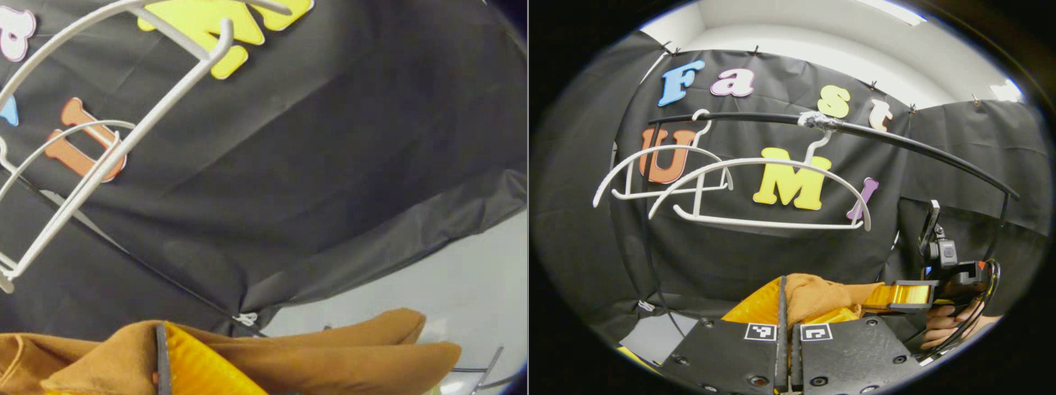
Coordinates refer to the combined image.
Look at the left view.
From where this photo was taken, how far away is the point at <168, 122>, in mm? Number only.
746
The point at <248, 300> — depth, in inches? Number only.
59.8
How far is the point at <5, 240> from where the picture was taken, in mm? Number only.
662
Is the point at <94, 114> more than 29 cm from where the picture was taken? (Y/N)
Y
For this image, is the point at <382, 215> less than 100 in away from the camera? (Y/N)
Y
